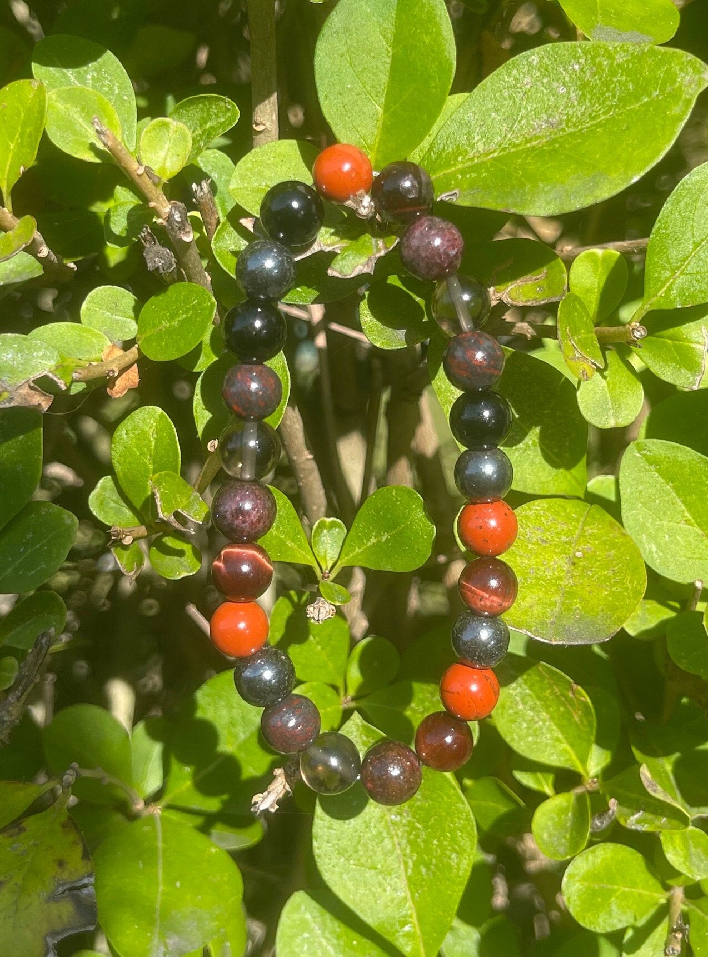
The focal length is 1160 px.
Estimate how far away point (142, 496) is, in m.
0.16
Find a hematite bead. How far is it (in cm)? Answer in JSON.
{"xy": [264, 677], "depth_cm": 15.9}
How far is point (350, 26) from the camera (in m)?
0.15
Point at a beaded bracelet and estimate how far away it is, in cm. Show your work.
Position in the image: (262, 455)
Edges: (353, 149), (377, 800)
Span in pixels = sqrt((377 - 353)**2 + (800 - 149)**2) = 651 px
Real span ~ 8.7 cm
Distance from the camera = focal length * real span / span in pixels = 1160 * 8.7 / 651 = 15.5 cm
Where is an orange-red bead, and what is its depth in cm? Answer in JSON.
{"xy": [342, 172], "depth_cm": 14.8}
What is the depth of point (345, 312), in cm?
19.6
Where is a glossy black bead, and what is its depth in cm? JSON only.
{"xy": [292, 213], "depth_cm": 14.7}
